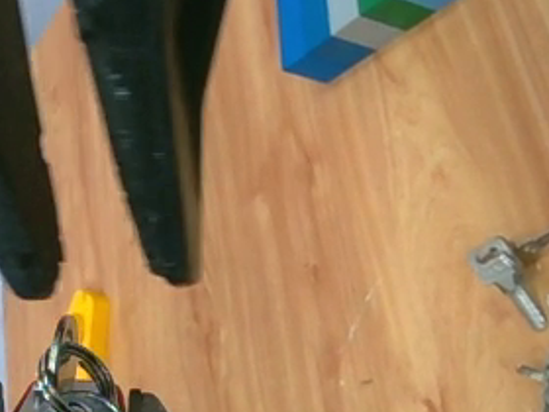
Query: Which is closer: the spot at (67, 99), the spot at (206, 322)?
Result: spot at (206, 322)
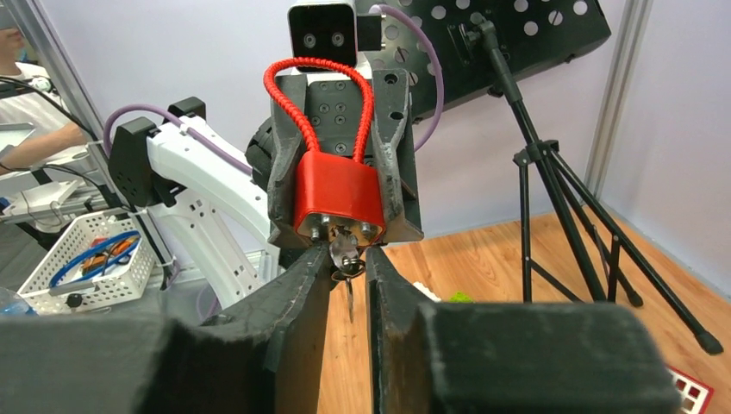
Query: Which is closer: the spot at (519, 156), the spot at (614, 241)?
Result: spot at (614, 241)
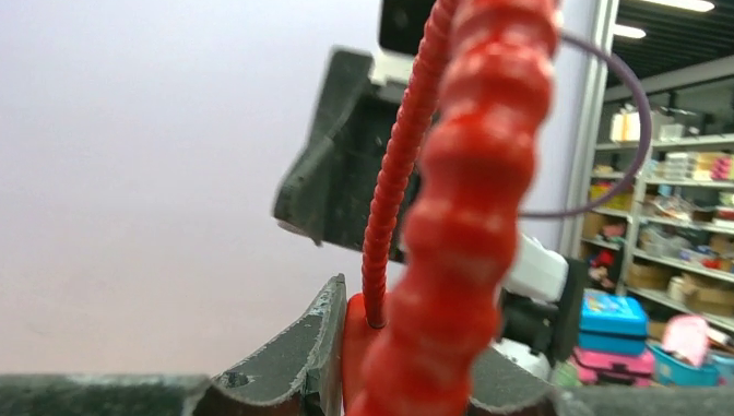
Query: Which is closer: the spot at (365, 80), the spot at (701, 197)?
Result: spot at (365, 80)
